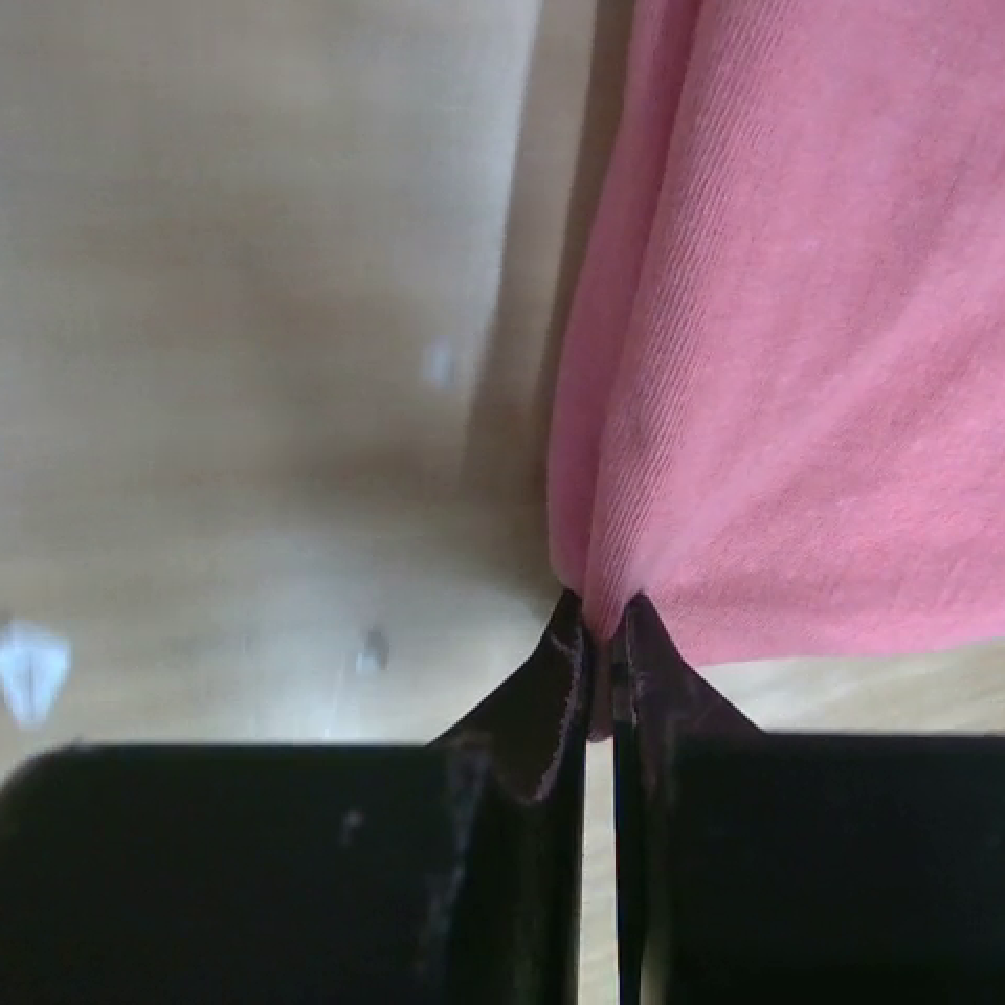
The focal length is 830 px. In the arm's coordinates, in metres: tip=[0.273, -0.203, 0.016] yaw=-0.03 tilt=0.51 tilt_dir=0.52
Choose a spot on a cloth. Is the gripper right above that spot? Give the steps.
Cloth: pixel (928, 365)
Spot straight below the gripper: (603, 602)
Gap right in the image ≈ 0.065 m
Gap up in the image ≈ 0.035 m
Image right, in the arm's axes = (cos(yaw), sin(yaw)) = (cos(-0.03), sin(-0.03)) = (1.000, -0.030)
Image up, in the arm's axes = (-sin(yaw), cos(yaw)) = (0.030, 1.000)
Move = gap right × image right + gap up × image up = 0.065 × (1.000, -0.030) + 0.035 × (0.030, 1.000) = (0.066, 0.033) m
Target = tip + move = (0.273, -0.203) + (0.066, 0.033) = (0.339, -0.170) m
Length of the move = √(0.066² + 0.033²) = 0.074 m
Lined up (within 0.02 m)? 0.074 ≥ 0.02, so no
